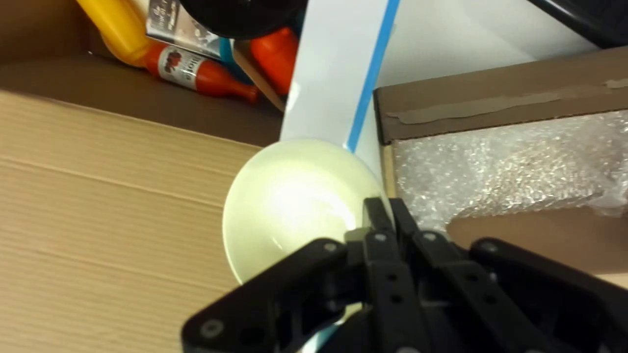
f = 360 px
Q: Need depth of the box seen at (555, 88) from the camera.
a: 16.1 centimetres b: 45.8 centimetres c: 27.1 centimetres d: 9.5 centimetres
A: c
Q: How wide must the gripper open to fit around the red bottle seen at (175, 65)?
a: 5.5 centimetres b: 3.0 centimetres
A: b
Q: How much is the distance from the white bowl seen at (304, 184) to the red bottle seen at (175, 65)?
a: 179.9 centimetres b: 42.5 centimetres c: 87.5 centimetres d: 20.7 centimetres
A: d
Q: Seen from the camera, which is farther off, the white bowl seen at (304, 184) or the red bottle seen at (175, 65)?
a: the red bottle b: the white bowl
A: a
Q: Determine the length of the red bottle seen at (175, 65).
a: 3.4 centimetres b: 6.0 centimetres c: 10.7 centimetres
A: c
